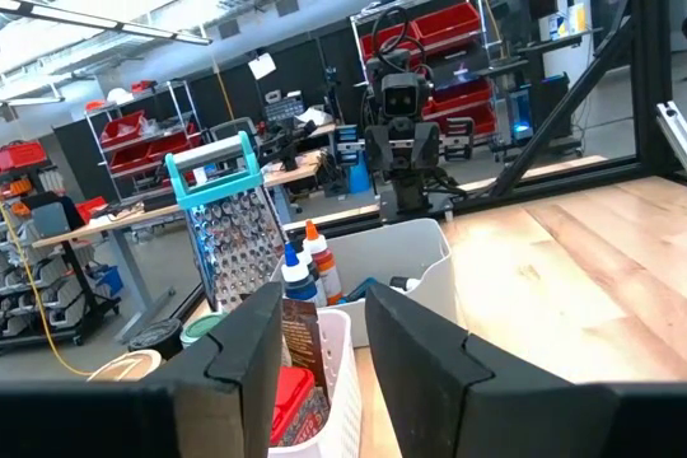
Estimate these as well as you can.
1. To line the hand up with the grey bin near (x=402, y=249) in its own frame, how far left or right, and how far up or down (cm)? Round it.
right by 13 cm; down by 14 cm
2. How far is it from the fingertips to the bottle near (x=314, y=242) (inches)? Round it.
16 in
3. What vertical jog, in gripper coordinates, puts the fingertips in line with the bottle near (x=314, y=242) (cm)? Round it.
down by 13 cm
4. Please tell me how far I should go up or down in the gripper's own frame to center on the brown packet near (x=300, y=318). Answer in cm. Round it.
down by 10 cm
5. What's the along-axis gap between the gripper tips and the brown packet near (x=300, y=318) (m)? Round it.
0.16 m
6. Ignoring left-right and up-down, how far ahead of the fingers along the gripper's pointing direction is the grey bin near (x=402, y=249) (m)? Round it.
0.39 m
